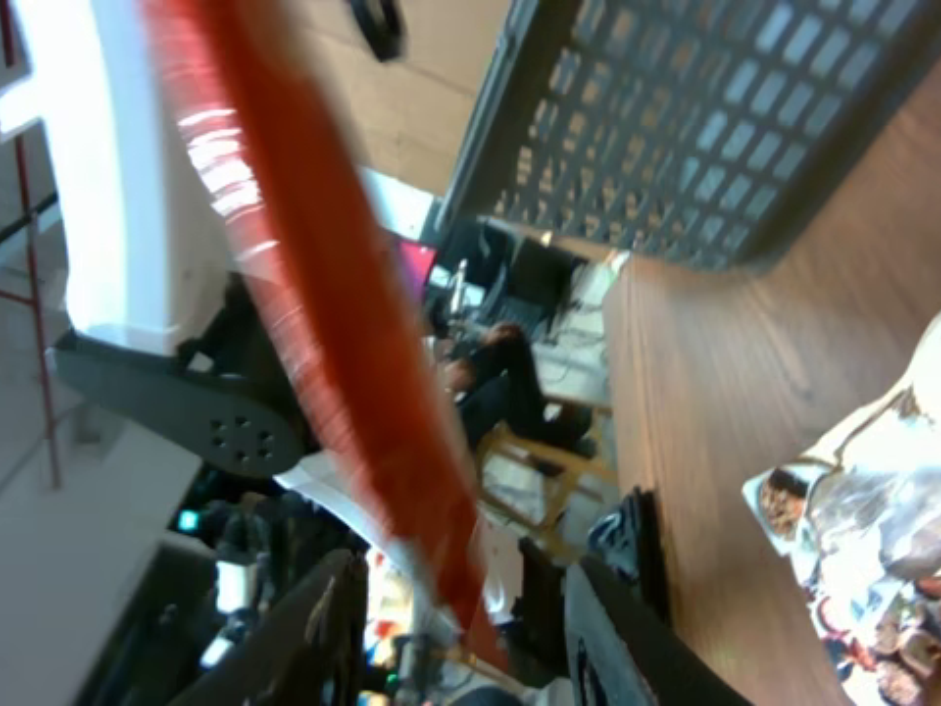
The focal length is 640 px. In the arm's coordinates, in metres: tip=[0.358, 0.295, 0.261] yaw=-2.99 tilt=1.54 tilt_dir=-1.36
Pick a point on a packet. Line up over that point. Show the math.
Packet: pixel (936, 501)
Where the gripper would land: right of the image
Gap right in the image: about -0.024 m
Gap up in the image: about 0.155 m
Image right, in the arm's axes = (cos(yaw), sin(yaw)) = (cos(-2.99), sin(-2.99)) = (-0.989, -0.151)
Image up, in the arm's axes = (-sin(yaw), cos(yaw)) = (0.151, -0.989)
Move = gap right * image right + gap up * image up = -0.024 * (-0.989, -0.151) + 0.155 * (0.151, -0.989) = (0.047, -0.150) m
New position = tip + move = (0.358, 0.295) + (0.047, -0.150) = (0.405, 0.145) m
Distance to move = sqrt(0.047^2 + (-0.150)^2) = 0.157 m
Lined up already (within 0.02 m)? 0.157 >= 0.02, so no
